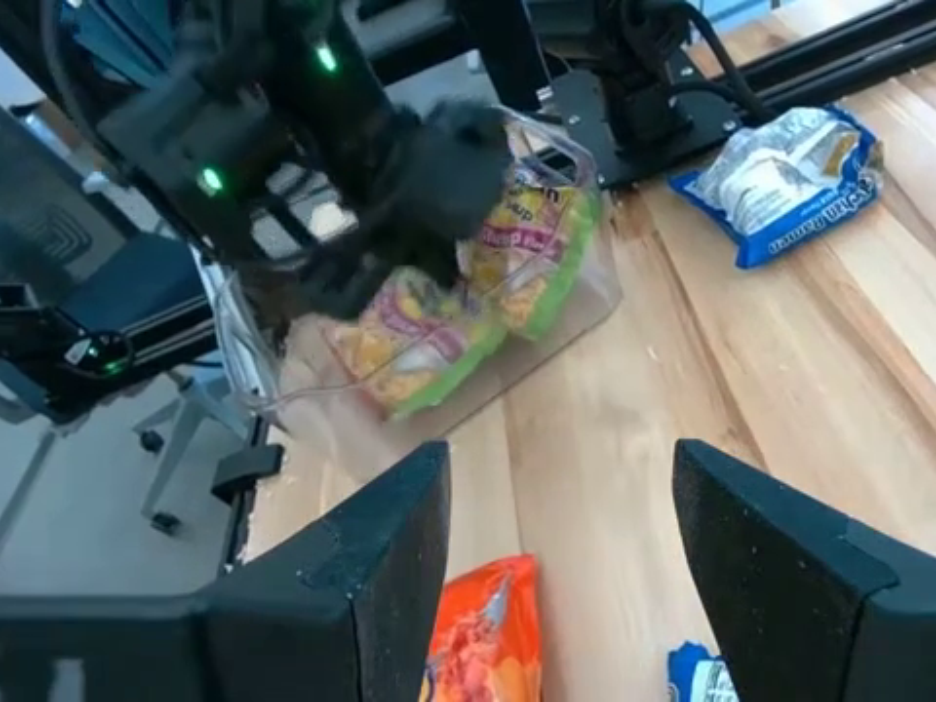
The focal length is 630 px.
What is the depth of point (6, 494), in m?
2.16
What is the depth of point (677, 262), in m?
0.44
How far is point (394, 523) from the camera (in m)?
0.07
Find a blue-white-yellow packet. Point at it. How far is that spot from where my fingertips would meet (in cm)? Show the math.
Where the fingertips would meet: pixel (570, 463), depth: about 10.9 cm
Blue-white-yellow packet: pixel (784, 186), depth: about 40.4 cm
Forward = object depth - fingertip depth = 40.4 - 10.9 = 29.5 cm
Right of the fingertips: about 16.7 cm
Down from the fingertips: about -12.8 cm
Distance = sqrt(forward^2 + right^2 + down^2) = sqrt(29.5^2 + 16.7^2 + (-12.8)^2) = 36.2 cm
